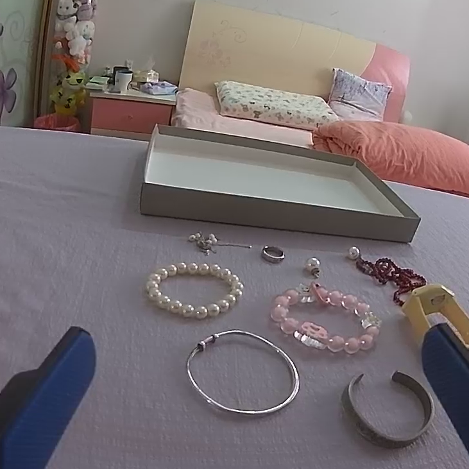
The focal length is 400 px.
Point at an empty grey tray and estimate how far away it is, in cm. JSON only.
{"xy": [275, 213], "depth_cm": 41.4}
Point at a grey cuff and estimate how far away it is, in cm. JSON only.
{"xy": [388, 409], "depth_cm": 23.9}
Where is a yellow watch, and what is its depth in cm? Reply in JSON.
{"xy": [439, 309], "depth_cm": 33.3}
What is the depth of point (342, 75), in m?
2.28
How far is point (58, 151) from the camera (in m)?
0.48
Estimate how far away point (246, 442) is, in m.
0.20
